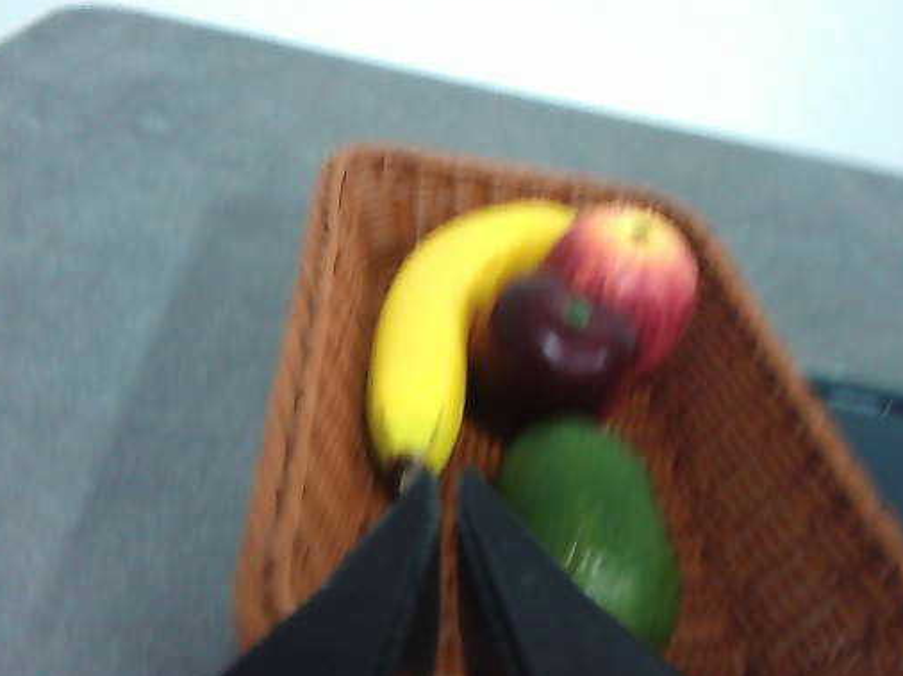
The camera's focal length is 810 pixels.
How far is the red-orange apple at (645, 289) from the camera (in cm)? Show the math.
Physical span ≈ 6.9 cm
Edge pixels: (578, 215), (684, 333)
Apparent span = sqrt((684 - 578)^2 + (333 - 215)^2) = 159 px
Depth = focal length * physical span / apparent span = 810 * 6.9 / 159 = 35.2 cm
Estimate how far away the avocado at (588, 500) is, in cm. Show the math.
Physical span ≈ 6.6 cm
Edge pixels: (528, 433), (679, 600)
Apparent span = sqrt((679 - 528)^2 + (600 - 433)^2) = 225 px
Depth = focal length * physical span / apparent span = 810 * 6.6 / 225 = 23.8 cm
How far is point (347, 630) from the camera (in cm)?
7.9
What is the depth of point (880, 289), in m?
0.55
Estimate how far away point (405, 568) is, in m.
0.09
